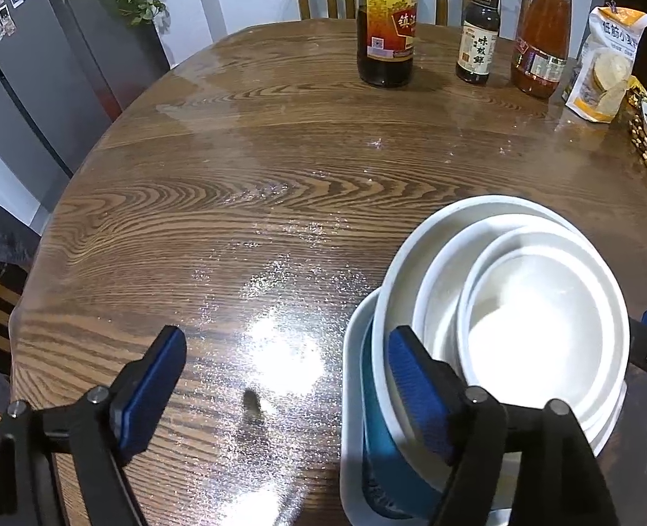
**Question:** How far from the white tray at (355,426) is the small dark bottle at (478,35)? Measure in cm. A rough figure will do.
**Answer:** 39 centimetres

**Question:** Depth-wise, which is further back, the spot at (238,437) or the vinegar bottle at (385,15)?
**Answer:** the vinegar bottle at (385,15)

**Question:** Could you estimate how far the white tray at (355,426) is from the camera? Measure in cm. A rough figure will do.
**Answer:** 14 centimetres

